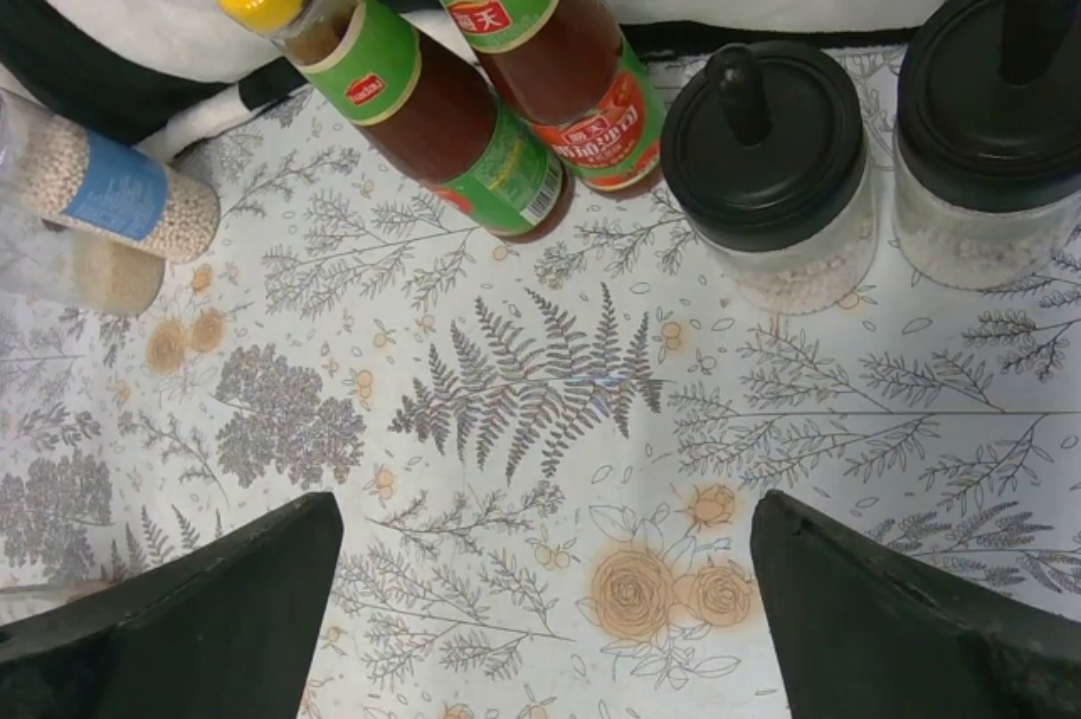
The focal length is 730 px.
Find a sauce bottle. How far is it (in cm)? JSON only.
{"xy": [404, 88], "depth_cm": 26.1}
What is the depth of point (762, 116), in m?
0.209
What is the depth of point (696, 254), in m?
0.344
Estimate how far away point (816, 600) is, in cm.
11.1
